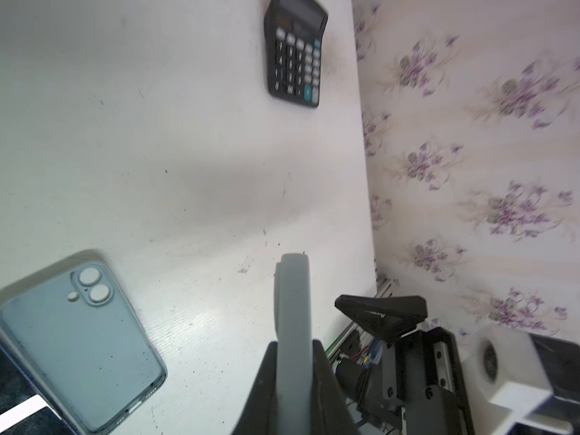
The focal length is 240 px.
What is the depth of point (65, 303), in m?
0.21
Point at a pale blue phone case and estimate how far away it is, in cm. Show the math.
Position in the image: (83, 343)
Edge pixels: (43, 282), (134, 406)
Apparent size = sqrt((134 - 43)**2 + (406 - 282)**2) = 154 px
True size ~ 14.7 cm
Depth = focal length * true size / apparent size = 240 * 14.7 / 154 = 22.9 cm
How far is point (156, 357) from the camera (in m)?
0.27
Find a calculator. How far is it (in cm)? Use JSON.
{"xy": [296, 19], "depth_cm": 37.8}
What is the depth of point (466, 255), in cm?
60.4
